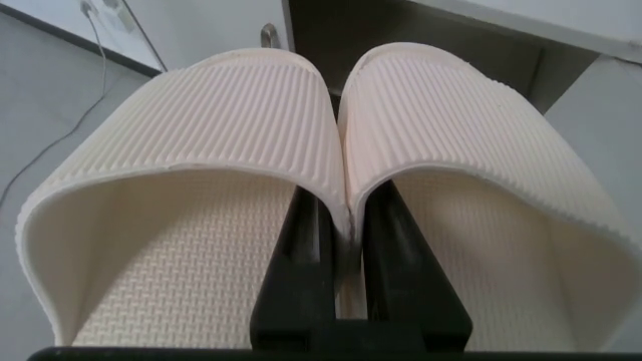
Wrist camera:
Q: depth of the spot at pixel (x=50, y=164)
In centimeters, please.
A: I'd estimate 111.7 centimetres.
